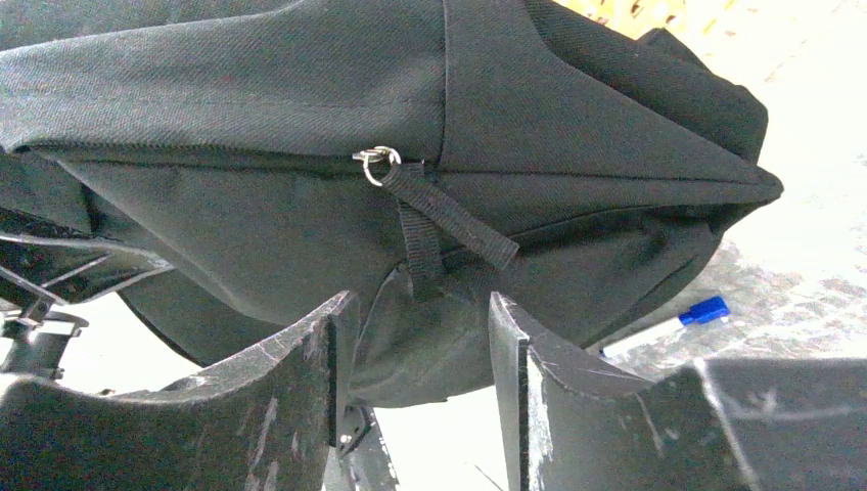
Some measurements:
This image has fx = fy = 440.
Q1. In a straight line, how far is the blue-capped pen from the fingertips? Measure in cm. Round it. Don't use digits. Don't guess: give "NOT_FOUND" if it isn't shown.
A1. twenty-seven centimetres

